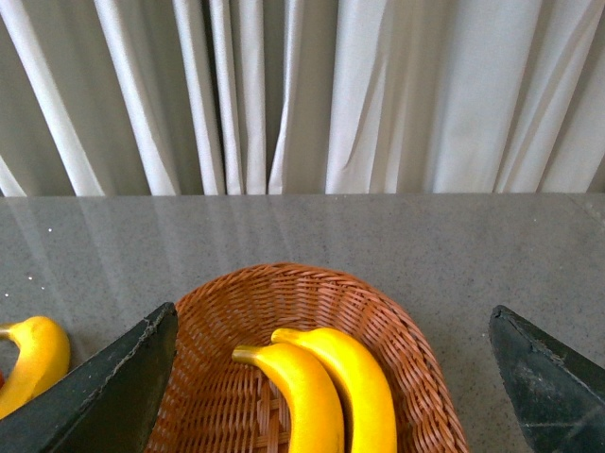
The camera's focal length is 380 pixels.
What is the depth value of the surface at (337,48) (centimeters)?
The surface at (337,48) sits about 50.5 cm away.
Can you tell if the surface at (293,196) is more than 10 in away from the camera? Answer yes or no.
yes
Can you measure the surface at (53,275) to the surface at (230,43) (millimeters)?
Straight line: 375 mm.
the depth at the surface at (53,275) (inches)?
Estimated at 18.4 in.
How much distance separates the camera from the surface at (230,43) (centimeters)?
Estimated at 49.8 cm.
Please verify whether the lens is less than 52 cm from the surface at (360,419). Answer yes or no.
yes
